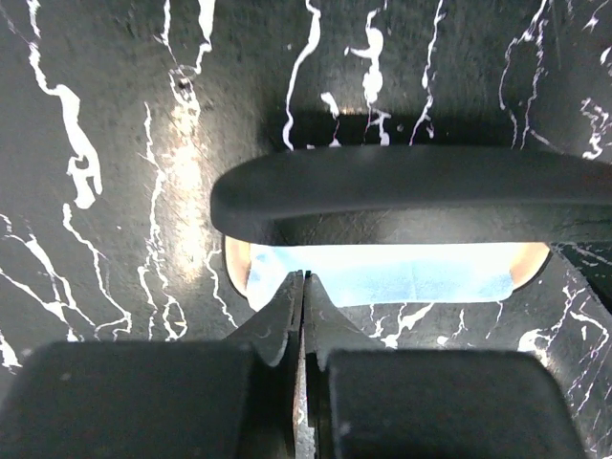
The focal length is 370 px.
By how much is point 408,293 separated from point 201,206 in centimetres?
10.6

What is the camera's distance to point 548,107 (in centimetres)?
17.0

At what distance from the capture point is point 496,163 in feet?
0.44

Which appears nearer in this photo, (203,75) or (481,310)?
(203,75)

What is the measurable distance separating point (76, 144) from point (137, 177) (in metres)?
0.03

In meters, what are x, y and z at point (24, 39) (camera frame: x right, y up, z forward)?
(-0.109, 0.075, 0.143)

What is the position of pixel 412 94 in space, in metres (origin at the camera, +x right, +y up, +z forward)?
(0.046, 0.061, 0.163)

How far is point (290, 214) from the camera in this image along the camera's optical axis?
122mm

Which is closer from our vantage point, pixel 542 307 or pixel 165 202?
pixel 165 202

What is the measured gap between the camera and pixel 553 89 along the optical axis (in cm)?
16.6

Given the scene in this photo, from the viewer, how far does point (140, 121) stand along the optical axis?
0.518 ft

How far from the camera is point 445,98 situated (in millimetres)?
164

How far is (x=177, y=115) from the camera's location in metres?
0.16

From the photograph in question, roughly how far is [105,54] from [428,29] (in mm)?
131

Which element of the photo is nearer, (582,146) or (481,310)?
(582,146)

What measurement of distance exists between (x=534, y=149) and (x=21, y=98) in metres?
0.23

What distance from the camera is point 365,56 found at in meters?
0.15

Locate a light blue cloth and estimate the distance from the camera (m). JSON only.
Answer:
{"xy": [382, 274], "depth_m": 0.174}
